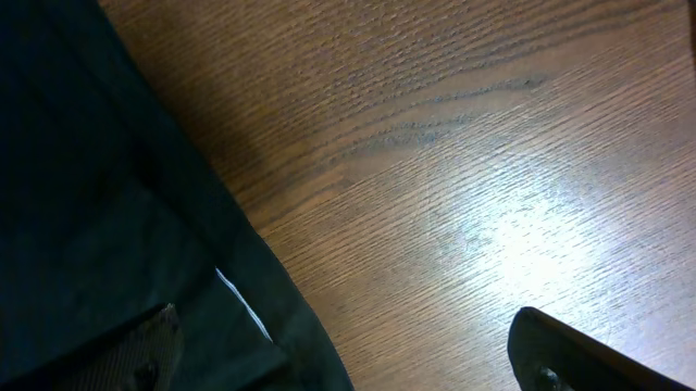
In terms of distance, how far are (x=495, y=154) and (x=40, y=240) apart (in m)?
0.207

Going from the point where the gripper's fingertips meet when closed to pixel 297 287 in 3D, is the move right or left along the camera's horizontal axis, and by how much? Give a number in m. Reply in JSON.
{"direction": "left", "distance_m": 0.023}

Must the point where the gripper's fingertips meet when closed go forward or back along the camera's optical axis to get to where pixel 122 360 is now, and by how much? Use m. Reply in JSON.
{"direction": "back", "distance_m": 0.025}

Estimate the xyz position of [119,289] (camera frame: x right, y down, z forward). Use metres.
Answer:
(-0.104, 0.044, 0.161)

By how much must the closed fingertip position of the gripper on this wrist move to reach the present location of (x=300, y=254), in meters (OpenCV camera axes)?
(-0.021, -0.006, 0.071)

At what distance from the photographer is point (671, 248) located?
18.5cm

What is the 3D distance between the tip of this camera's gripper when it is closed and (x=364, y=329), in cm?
9.2

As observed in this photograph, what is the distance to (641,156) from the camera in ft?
0.557

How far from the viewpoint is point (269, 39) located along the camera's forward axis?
14.2 centimetres

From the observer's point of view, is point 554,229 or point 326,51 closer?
point 326,51

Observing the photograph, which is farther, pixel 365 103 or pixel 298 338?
pixel 298 338

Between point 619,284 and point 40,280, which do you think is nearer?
point 40,280

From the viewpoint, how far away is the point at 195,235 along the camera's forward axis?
0.159 m

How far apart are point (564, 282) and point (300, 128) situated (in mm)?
157

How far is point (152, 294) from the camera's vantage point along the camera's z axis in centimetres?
16.3

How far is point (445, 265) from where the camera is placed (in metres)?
0.174

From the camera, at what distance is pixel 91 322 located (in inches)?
6.48

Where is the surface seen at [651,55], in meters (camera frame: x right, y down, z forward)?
(0.138, -0.062, 0.158)

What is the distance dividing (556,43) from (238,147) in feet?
0.475

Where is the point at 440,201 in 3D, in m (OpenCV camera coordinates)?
(0.045, 0.003, 0.166)

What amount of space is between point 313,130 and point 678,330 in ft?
0.768

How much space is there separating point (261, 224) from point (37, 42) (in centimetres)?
11.0

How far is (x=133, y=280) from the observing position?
0.528 ft

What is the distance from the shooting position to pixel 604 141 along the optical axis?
0.544 feet

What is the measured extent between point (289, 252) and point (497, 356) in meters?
0.129
